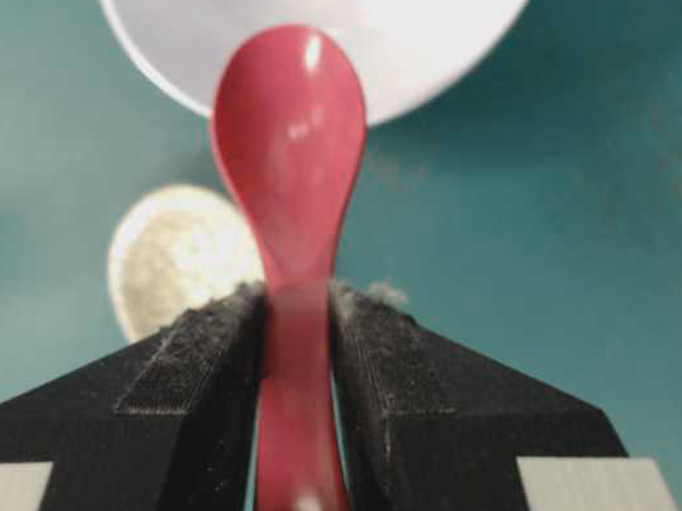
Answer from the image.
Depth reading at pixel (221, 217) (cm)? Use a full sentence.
The distance from the camera to pixel (221, 217) comes out to 30.1 centimeters.
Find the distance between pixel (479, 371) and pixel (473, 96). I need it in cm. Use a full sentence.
The direct distance between pixel (479, 371) and pixel (473, 96) works out to 22.4 centimeters.
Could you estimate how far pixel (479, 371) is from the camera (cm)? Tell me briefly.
The distance from the camera to pixel (479, 371) is 10.2 centimeters.
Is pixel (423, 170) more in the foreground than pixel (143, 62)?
No
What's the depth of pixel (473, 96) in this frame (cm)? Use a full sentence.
From where the picture was taken, pixel (473, 96) is about 31.2 centimeters away.
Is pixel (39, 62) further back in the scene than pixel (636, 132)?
Yes
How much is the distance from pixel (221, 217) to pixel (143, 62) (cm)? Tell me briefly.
From pixel (221, 217) to pixel (143, 62) it is 6.2 centimeters.
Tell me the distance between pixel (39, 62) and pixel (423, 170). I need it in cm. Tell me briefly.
From pixel (39, 62) to pixel (423, 170) it is 17.0 centimeters.
